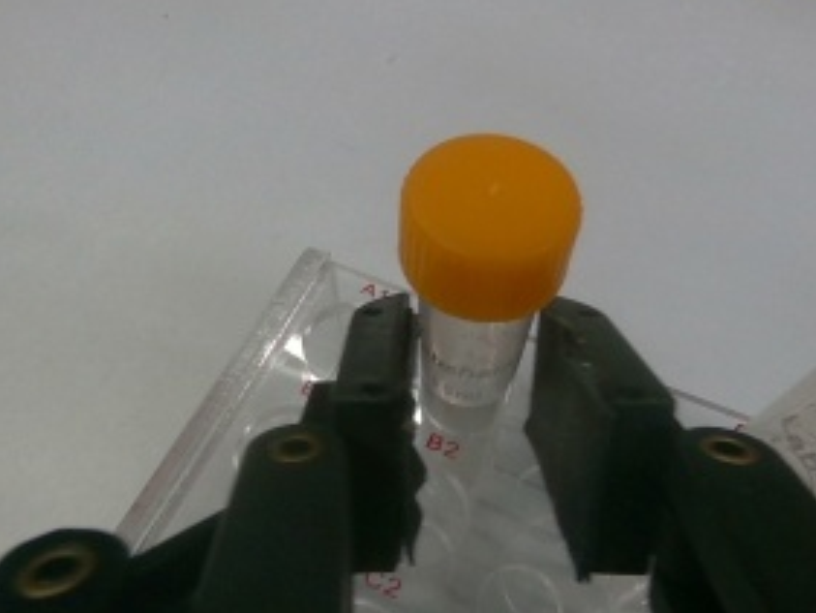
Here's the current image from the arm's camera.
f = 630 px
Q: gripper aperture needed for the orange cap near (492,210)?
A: It measures about 1.6 centimeters.
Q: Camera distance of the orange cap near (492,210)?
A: The camera is 5.9 centimeters from the orange cap near (492,210).
